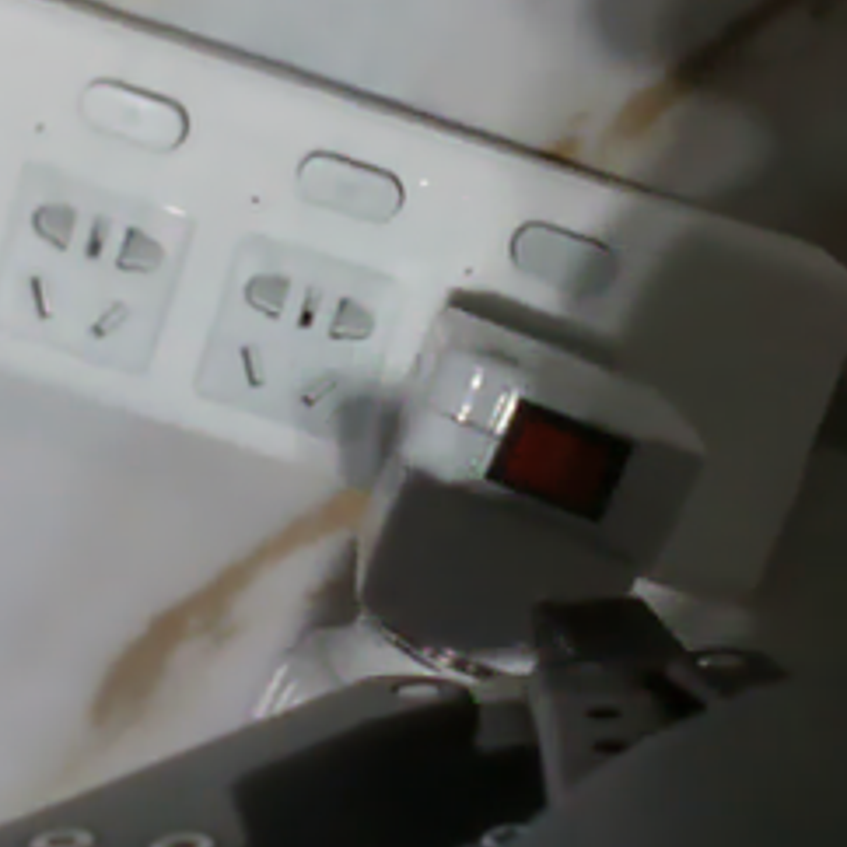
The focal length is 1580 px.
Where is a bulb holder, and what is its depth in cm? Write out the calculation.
Pixel: (586, 463)
Edge pixels: (394, 459), (660, 555)
Span in the image = sqrt((660 - 394)**2 + (555 - 459)**2) = 283 px
Actual span ~ 4.3 cm
Distance = focal length * actual span / span in the image = 1580 * 4.3 / 283 = 24.0 cm
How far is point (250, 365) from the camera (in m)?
0.300
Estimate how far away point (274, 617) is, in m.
0.339
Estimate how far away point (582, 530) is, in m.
0.240
